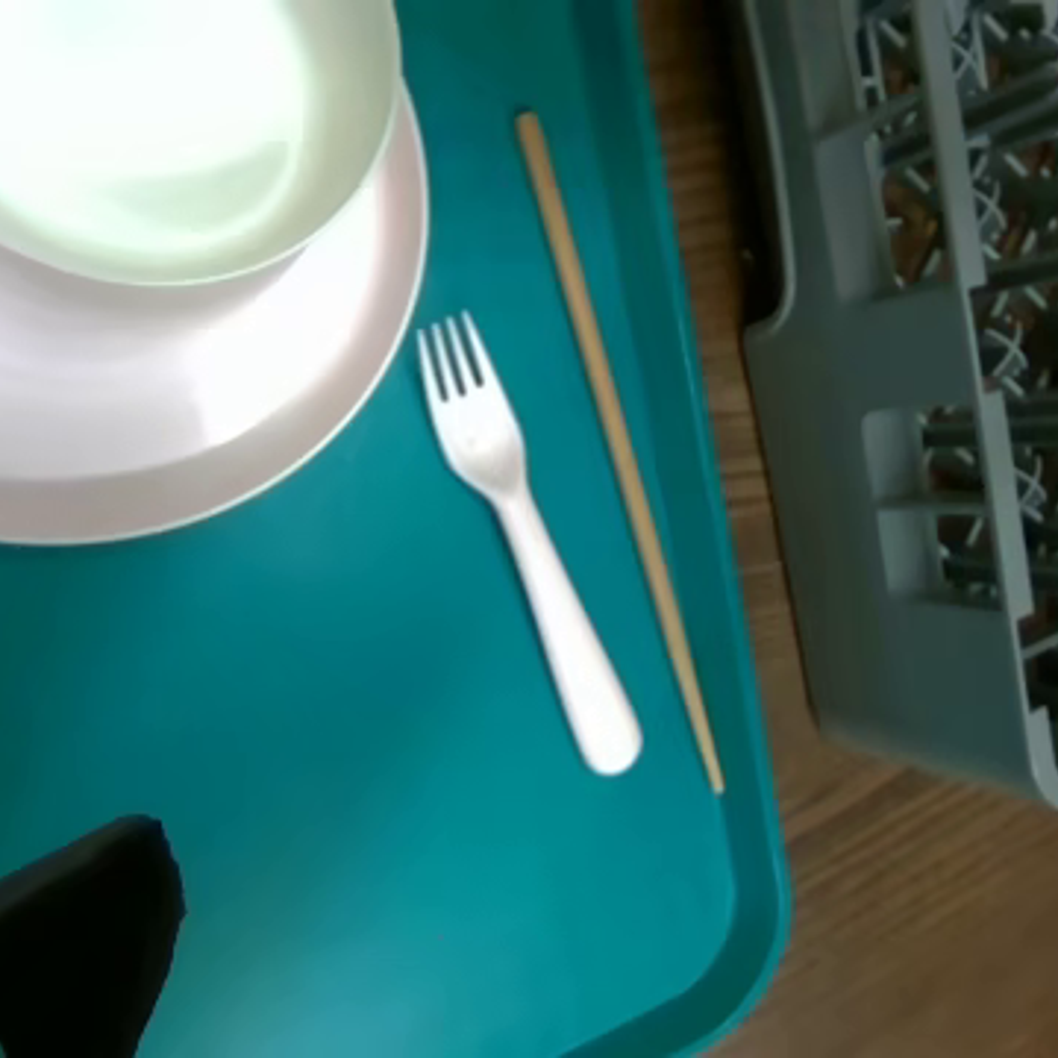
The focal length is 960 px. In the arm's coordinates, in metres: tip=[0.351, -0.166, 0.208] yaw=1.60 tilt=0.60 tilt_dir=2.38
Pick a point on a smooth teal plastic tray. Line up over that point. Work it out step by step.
Smooth teal plastic tray: at (257, 677)
Where the gripper would land: (321, 612)
Gap right in the picture ≈ -0.019 m
Gap up in the picture ≈ -0.018 m
Picture right, in the arm's axes = (cos(yaw), sin(yaw)) = (cos(1.60), sin(1.60)) = (-0.029, 1.000)
Picture up, in the arm's axes = (-sin(yaw), cos(yaw)) = (-1.000, -0.029)
Move = gap right × picture right + gap up × picture up = -0.019 × (-0.029, 1.000) + (-0.018) × (-1.000, -0.029) = (0.019, -0.018) m
Target = tip + move = (0.351, -0.166) + (0.019, -0.018) = (0.370, -0.184) m
Length of the move = √(0.019² + (-0.018)²) = 0.026 m
Lined up before moving (within 0.02 m)? 0.026 ≥ 0.02, so no
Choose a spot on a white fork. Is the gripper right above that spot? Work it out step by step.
White fork: at (477, 430)
Where the gripper would land: (321, 612)
Gap right in the picture ≈ 0.047 m
Gap up in the picture ≈ 0.055 m
Picture right, in the arm's axes = (cos(yaw), sin(yaw)) = (cos(1.60), sin(1.60)) = (-0.029, 1.000)
Picture up, in the arm's axes = (-sin(yaw), cos(yaw)) = (-1.000, -0.029)
Move = gap right × picture right + gap up × picture up = 0.047 × (-0.029, 1.000) + 0.055 × (-1.000, -0.029) = (-0.056, 0.045) m
Target = tip + move = (0.351, -0.166) + (-0.056, 0.045) = (0.295, -0.121) m
Length of the move = √((-0.056)² + 0.045²) = 0.072 m
Lined up (within 0.02 m)? 0.072 ≥ 0.02, so no
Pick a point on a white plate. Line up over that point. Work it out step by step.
White plate: at (7, 401)
Where the gripper would land: (321, 612)
Gap right in the picture ≈ -0.078 m
Gap up in the picture ≈ 0.059 m
Picture right, in the arm's axes = (cos(yaw), sin(yaw)) = (cos(1.60), sin(1.60)) = (-0.029, 1.000)
Picture up, in the arm's axes = (-sin(yaw), cos(yaw)) = (-1.000, -0.029)
Move = gap right × picture right + gap up × picture up = -0.078 × (-0.029, 1.000) + 0.059 × (-1.000, -0.029) = (-0.057, -0.080) m
Target = tip + move = (0.351, -0.166) + (-0.057, -0.080) = (0.294, -0.246) m
Length of the move = √((-0.057)² + (-0.080)²) = 0.098 m
Lined up before moving (within 0.02 m)? 0.098 ≥ 0.02, so no
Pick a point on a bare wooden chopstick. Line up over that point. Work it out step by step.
Bare wooden chopstick: at (536, 151)
Where the gripper would land: (321, 612)
Gap right in the picture ≈ 0.065 m
Gap up in the picture ≈ 0.143 m
Picture right, in the arm's axes = (cos(yaw), sin(yaw)) = (cos(1.60), sin(1.60)) = (-0.029, 1.000)
Picture up, in the arm's axes = (-sin(yaw), cos(yaw)) = (-1.000, -0.029)
Move = gap right × picture right + gap up × picture up = 0.065 × (-0.029, 1.000) + 0.143 × (-1.000, -0.029) = (-0.145, 0.061) m
Target = tip + move = (0.351, -0.166) + (-0.145, 0.061) = (0.206, -0.105) m
Length of the move = √((-0.145)² + 0.061²) = 0.157 m
Lined up before moving (within 0.02 m)? 0.157 ≥ 0.02, so no
